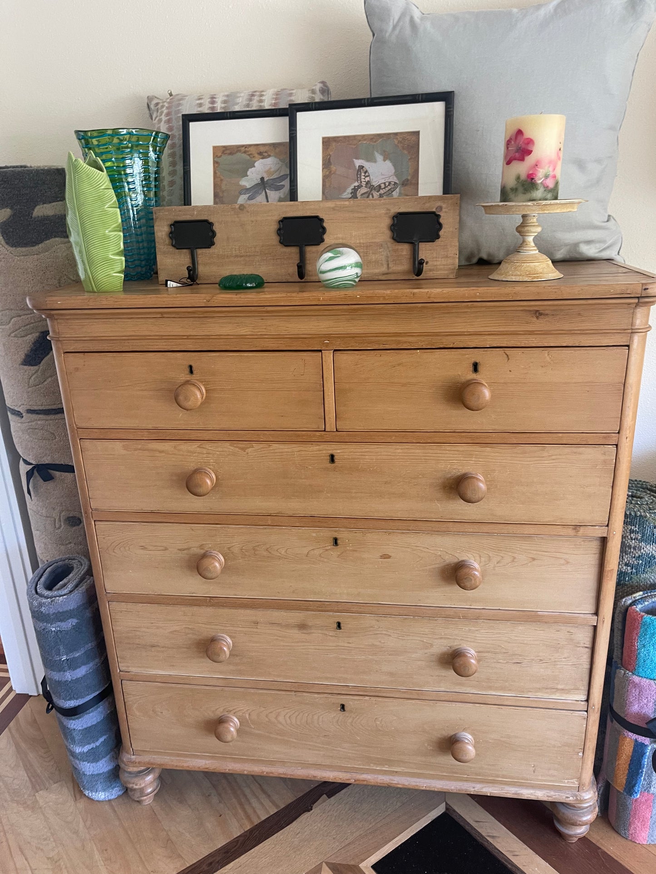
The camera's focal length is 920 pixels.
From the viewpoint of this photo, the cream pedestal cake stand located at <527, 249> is 1.5 m away.
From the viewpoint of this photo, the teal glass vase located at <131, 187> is 1.8 m away.
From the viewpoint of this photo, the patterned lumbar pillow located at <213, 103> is 1.9 m away.
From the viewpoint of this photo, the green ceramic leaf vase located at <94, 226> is 1.6 m away.
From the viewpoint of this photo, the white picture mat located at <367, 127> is 1.7 m away.
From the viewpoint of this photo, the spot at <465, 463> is 1.6 m away.
